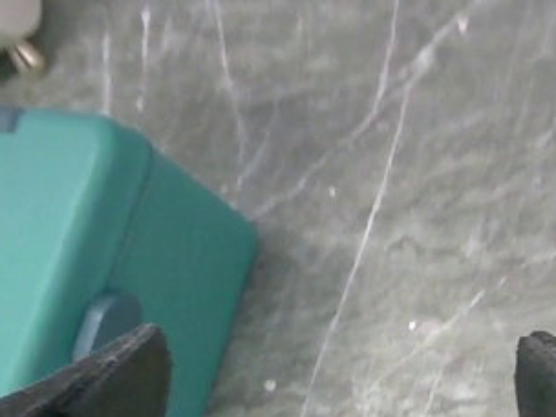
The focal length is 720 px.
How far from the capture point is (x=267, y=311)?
0.466 metres

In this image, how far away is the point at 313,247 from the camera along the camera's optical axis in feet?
1.532

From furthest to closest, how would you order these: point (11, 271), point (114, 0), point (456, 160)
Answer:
point (114, 0)
point (456, 160)
point (11, 271)

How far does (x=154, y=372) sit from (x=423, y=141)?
34.2 cm

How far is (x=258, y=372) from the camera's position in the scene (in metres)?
0.453

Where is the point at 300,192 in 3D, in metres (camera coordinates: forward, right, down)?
(0.488, 0.016, -0.010)

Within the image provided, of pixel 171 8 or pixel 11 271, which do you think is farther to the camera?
pixel 171 8

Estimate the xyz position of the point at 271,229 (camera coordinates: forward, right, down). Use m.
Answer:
(0.487, -0.003, 0.015)

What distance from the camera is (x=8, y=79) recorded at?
0.674m

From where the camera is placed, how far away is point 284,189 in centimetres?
49.4

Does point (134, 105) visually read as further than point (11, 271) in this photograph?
Yes

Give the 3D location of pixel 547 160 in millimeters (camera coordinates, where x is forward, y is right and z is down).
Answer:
(415, 160, -29)

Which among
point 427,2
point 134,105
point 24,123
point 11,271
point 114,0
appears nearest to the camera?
point 11,271

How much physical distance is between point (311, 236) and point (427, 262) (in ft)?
0.268

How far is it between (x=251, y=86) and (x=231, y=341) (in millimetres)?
189

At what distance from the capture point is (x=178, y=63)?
58.5 centimetres

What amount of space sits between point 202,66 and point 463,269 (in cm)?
27.0

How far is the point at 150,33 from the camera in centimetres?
61.2

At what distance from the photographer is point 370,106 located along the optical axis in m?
0.487

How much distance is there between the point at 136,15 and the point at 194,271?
0.287 metres

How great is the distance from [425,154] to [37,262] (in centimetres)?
23.7

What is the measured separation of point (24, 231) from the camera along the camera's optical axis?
0.366 metres

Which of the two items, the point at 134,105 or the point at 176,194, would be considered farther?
the point at 134,105
